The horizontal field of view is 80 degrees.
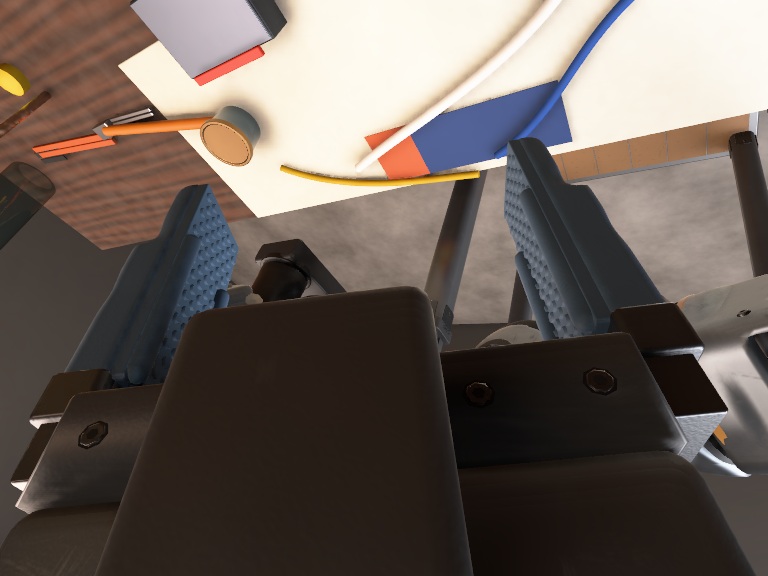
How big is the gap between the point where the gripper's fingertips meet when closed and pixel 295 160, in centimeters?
75.8

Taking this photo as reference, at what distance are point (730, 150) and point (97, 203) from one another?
1.64m

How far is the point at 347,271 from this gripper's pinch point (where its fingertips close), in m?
2.36

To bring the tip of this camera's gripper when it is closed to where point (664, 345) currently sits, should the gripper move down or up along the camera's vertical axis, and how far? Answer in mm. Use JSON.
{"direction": "down", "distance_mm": 40}

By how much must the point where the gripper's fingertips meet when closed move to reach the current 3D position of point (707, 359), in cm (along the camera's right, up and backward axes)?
(16.3, -6.5, -6.7)

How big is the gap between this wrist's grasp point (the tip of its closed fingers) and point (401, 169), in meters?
0.67

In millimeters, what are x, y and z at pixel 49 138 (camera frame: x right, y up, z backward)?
(-752, 336, -1037)

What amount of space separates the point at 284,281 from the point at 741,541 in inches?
73.62

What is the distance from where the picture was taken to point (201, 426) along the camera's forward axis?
4.6cm

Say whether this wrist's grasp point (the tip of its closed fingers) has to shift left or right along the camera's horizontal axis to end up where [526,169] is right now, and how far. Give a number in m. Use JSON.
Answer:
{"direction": "right", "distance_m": 0.047}

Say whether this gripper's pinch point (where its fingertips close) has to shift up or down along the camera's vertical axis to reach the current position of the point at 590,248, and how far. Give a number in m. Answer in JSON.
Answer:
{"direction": "down", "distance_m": 0.021}

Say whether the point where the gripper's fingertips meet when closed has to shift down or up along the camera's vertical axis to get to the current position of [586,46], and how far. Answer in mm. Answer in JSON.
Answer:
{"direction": "up", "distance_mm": 259}

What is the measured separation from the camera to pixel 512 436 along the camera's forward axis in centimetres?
6.4

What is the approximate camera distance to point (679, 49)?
53.8 centimetres

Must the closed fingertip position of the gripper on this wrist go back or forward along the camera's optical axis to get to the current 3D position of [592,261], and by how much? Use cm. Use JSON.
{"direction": "back", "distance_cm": 5.7}

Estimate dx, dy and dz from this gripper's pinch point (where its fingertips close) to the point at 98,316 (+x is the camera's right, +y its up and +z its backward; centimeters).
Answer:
(-6.0, -3.7, 4.7)

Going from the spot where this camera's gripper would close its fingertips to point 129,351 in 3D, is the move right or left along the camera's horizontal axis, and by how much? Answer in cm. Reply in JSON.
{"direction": "left", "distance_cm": 4.8}

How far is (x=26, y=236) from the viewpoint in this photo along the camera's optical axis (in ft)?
6.73

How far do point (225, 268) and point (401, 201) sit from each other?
1.84 m

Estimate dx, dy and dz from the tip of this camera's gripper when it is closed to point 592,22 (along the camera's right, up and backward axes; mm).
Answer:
(252, 281, -386)
